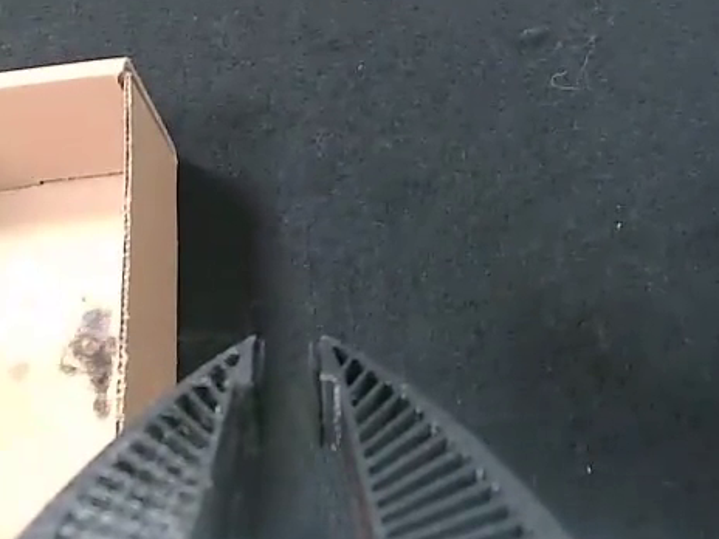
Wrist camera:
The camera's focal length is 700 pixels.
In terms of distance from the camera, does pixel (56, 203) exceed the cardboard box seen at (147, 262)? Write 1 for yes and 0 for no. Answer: 1
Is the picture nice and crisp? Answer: No, it's somewhat soft and grainy
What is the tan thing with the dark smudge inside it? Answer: An open cardboard box
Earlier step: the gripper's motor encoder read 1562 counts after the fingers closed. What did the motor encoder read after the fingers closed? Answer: The encoder read 1562 counts.
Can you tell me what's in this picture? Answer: A ribbed two-fingered gripper hovers over a dark, fuzzy surface, with part of an open cardboard box on the left.
